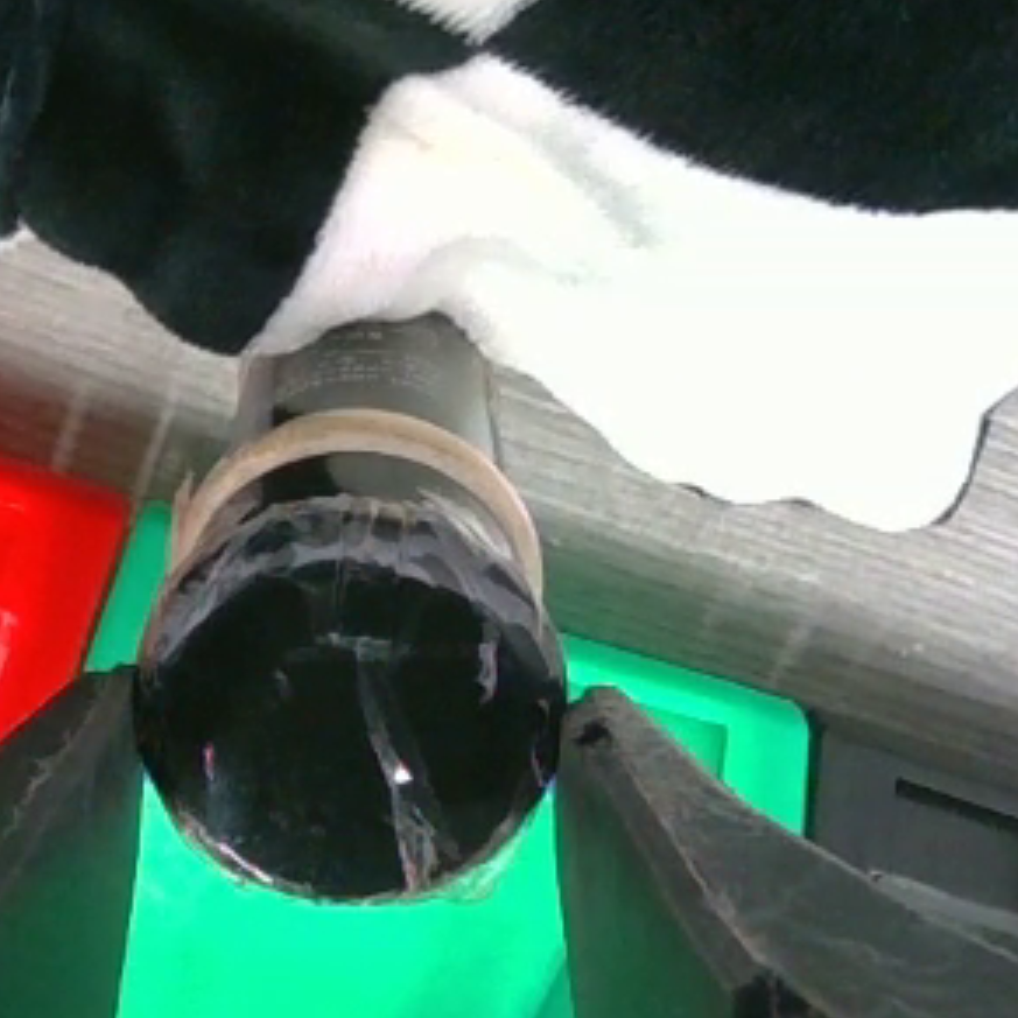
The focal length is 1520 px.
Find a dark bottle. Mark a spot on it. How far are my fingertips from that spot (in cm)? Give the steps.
Where the fingertips would meet: at (338, 703), depth ≈ 14.9 cm
Dark bottle: at (351, 655), depth ≈ 13.8 cm
Ahead = object depth - fingertip depth = 13.8 - 14.9 = -1.1 cm
Right of the fingertips ≈ 0.1 cm
Down from the fingertips ≈ -0.6 cm
Distance = sqrt(ahead^2 + right^2 + down^2) = sqrt((-1.1)^2 + 0.1^2 + (-0.6)^2) = 1.3 cm
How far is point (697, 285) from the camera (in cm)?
17.9
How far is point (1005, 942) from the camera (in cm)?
25.7
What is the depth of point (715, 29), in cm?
13.3
